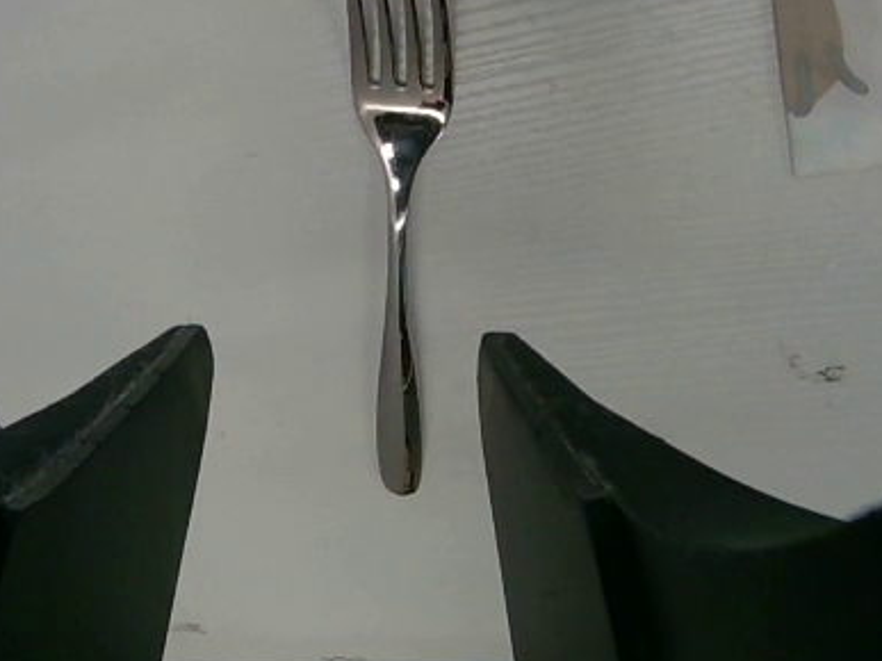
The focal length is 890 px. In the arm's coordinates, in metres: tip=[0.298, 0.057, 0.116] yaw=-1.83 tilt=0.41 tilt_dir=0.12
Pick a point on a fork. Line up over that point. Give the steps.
Fork: pixel (402, 87)
Where the gripper would land: (416, 127)
Error right in the image: about -0.004 m
Error up in the image: about 0.010 m
Image right, in the arm's axes = (cos(yaw), sin(yaw)) = (cos(-1.83), sin(-1.83)) = (-0.256, -0.967)
Image up, in the arm's axes = (-sin(yaw), cos(yaw)) = (0.967, -0.256)
Move = error right * image right + error up * image up = -0.004 * (-0.256, -0.967) + 0.010 * (0.967, -0.256) = (0.011, 0.001) m
New position = tip + move = (0.298, 0.057) + (0.011, 0.001) = (0.309, 0.058) m
Length of the move = sqrt(0.011^2 + 0.001^2) = 0.011 m
Lined up already (within 0.02 m)? 0.011 < 0.02, so yes
